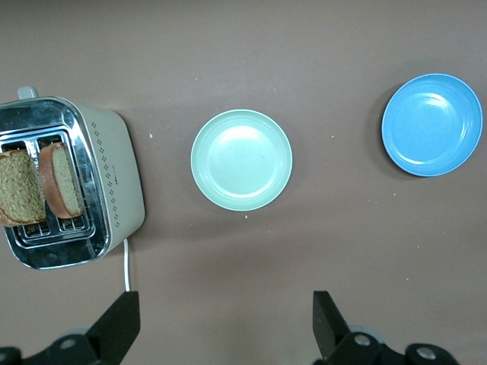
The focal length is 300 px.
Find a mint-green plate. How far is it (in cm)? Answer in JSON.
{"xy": [240, 152], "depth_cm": 59.4}
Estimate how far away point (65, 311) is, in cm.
64.6
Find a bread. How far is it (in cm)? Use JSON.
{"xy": [23, 207], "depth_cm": 41.6}
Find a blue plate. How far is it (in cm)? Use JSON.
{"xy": [431, 122], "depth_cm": 58.9}
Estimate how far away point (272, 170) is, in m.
0.598
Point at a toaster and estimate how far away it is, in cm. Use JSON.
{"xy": [34, 122], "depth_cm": 41.0}
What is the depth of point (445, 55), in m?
0.578
